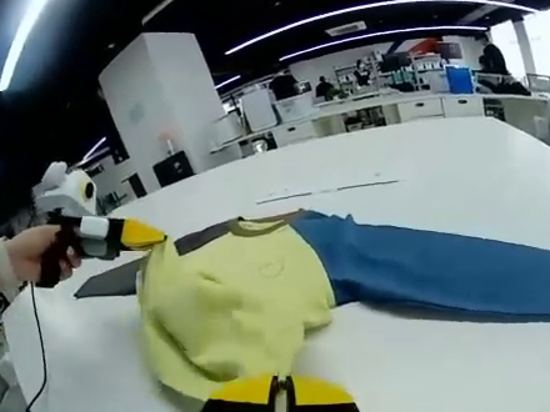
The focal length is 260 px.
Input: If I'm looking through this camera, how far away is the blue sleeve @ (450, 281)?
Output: 19.0 centimetres
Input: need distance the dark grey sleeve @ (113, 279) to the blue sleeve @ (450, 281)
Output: 58.6 centimetres
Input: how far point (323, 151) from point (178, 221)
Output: 46.3 centimetres
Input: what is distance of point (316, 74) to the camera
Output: 545.3 centimetres
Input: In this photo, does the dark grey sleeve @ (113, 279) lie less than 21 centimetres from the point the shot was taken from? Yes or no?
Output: no
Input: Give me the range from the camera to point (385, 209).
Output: 35.1 centimetres
